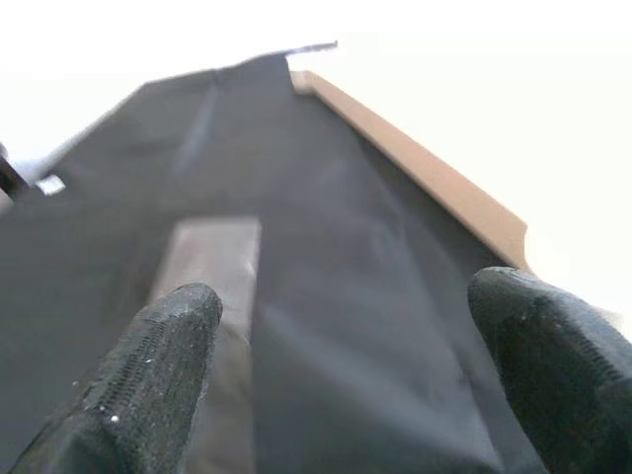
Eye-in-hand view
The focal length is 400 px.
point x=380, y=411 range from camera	17.5 cm
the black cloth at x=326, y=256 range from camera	25.8 cm
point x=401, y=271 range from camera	23.8 cm
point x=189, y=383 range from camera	8.0 cm
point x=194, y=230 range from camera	31.0 cm
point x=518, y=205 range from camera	20.6 cm
